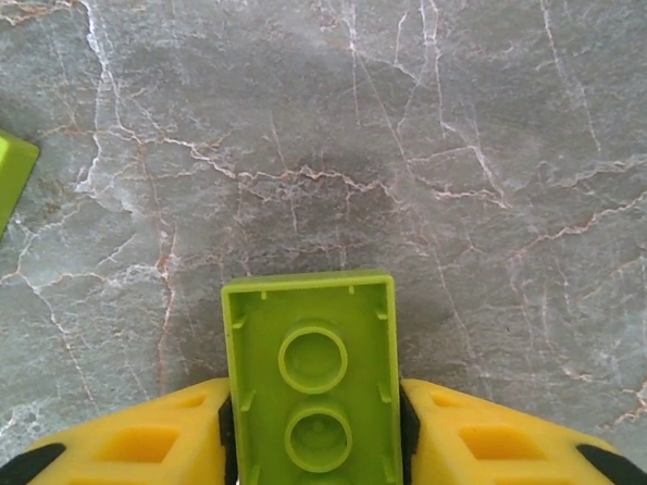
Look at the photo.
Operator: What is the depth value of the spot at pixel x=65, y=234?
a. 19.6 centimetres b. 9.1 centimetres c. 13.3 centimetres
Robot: b
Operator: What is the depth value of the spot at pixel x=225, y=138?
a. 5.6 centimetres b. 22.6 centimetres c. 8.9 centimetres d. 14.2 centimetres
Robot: c
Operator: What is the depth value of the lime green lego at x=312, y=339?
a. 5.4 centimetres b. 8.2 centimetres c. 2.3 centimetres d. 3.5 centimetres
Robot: b
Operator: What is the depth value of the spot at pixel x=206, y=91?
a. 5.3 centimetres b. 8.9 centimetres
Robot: b
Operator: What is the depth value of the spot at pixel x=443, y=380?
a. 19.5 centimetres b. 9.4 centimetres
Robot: b
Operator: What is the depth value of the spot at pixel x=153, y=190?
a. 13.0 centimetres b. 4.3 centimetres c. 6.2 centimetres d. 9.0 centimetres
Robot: d
